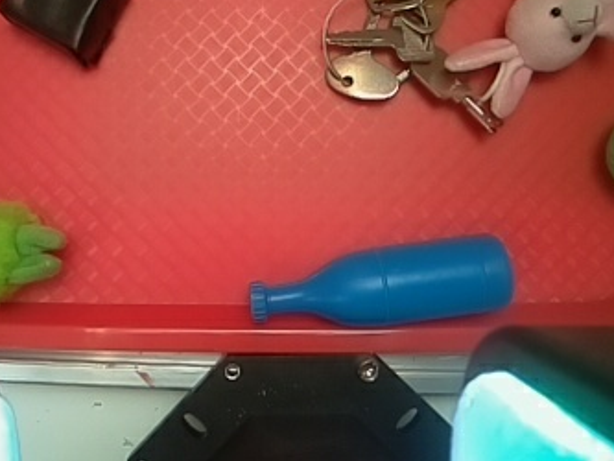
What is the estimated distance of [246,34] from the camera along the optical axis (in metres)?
0.278

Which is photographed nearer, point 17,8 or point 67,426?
point 17,8

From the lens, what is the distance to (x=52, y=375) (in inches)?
10.90

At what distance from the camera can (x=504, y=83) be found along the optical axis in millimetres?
280

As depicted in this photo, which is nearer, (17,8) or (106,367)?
(17,8)

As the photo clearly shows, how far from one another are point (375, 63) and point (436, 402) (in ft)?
0.517

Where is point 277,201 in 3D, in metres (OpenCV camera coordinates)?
(-0.013, -0.013, 0.282)

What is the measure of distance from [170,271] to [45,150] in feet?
0.270

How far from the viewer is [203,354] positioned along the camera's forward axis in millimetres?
280

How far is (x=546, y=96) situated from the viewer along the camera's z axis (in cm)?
29.5

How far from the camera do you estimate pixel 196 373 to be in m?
0.283

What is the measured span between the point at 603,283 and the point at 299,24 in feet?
0.609

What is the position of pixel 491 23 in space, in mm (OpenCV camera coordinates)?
(88, -98, 291)

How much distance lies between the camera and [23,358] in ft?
0.902

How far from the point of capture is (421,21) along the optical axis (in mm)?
281

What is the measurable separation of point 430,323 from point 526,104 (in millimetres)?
111

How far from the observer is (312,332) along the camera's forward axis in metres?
0.273

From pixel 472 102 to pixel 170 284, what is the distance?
0.161 meters

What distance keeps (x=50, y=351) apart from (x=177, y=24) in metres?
0.165

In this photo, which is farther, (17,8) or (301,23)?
(301,23)

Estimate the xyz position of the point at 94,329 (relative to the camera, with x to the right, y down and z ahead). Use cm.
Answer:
(-9.3, 4.4, 26.3)
